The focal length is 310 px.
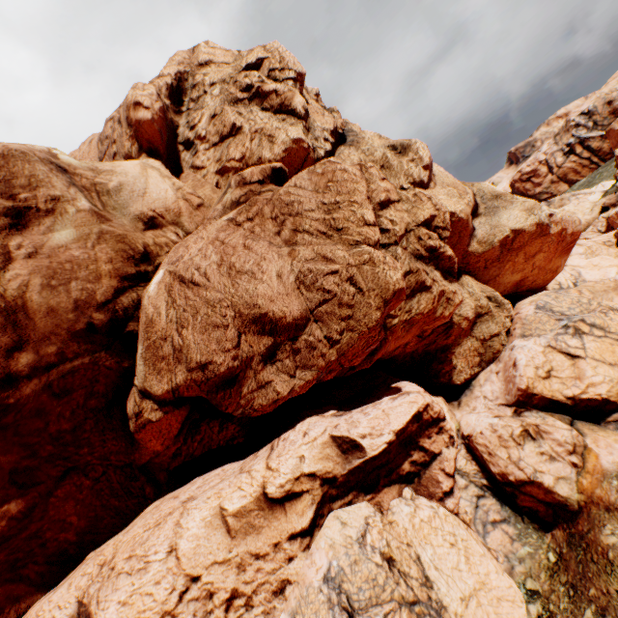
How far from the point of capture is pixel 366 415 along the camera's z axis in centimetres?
1141

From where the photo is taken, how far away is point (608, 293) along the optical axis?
56.8 ft

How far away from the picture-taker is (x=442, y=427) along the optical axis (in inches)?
533

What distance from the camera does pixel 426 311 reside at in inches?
523

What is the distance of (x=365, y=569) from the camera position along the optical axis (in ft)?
30.4

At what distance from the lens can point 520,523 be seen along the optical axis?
12633 mm

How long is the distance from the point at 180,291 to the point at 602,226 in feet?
114

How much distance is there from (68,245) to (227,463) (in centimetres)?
1012

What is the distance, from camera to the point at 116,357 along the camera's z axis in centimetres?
1086

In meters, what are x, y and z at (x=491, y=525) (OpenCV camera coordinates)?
(7.54, 8.93, 12.73)

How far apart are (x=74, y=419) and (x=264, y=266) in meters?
7.97

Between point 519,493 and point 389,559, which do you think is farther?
point 519,493

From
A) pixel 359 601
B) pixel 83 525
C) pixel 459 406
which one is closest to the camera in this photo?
pixel 359 601

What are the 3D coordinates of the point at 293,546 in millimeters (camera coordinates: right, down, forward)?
(-498, 7414, 9664)

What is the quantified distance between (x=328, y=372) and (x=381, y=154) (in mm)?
11936

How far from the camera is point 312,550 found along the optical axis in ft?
32.4

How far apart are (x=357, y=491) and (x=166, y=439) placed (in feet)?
25.1

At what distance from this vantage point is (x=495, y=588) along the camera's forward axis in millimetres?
11008

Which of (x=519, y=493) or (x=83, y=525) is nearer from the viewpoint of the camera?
(x=83, y=525)

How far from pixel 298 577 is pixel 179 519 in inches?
159

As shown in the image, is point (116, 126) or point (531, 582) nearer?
point (531, 582)

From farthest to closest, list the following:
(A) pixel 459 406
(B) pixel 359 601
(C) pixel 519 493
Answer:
(A) pixel 459 406 → (C) pixel 519 493 → (B) pixel 359 601

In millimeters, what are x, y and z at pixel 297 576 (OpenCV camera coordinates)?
(-338, 8164, 9414)
